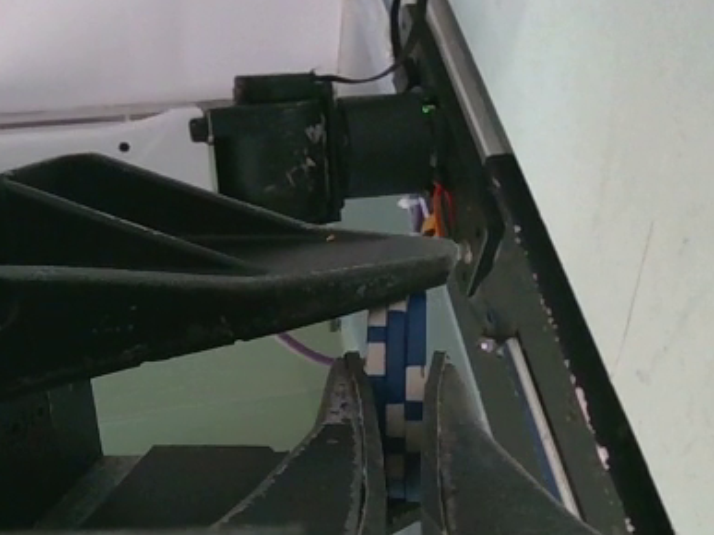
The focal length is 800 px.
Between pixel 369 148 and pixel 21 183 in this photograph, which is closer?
pixel 21 183

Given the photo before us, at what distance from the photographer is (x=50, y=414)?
0.526 feet

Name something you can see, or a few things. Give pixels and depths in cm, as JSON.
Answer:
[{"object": "blue-and-white poker chip", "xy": [401, 342], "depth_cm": 13.2}]

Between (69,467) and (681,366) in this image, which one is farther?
(681,366)

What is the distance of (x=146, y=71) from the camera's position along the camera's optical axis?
0.794 metres

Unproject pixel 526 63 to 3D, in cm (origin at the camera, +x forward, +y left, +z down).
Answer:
(37.4, -8.1, -9.7)

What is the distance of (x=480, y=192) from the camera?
0.434 m

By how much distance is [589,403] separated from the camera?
1.127 ft

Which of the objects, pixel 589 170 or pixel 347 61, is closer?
pixel 589 170

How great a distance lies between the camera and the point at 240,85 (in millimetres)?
442

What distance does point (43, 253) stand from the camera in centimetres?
13.8

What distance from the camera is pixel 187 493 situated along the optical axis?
154mm

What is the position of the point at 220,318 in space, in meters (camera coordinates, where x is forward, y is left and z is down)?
(0.121, 0.020, 0.008)

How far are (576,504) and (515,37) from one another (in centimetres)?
22.5

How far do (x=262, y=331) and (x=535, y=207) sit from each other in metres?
0.298

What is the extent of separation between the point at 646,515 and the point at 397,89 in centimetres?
34.0

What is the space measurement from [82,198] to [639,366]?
22.0cm

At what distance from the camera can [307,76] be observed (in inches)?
17.68
